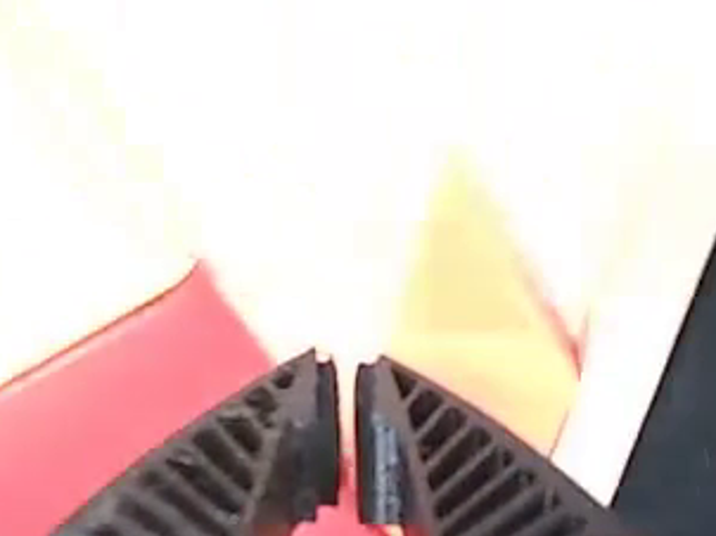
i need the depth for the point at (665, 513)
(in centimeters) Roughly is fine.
16
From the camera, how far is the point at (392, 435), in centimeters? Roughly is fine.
12
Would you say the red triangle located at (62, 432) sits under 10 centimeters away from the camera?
No.
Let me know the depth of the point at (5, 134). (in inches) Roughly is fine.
6
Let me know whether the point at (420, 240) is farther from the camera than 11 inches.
No.
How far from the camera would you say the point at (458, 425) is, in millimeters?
119
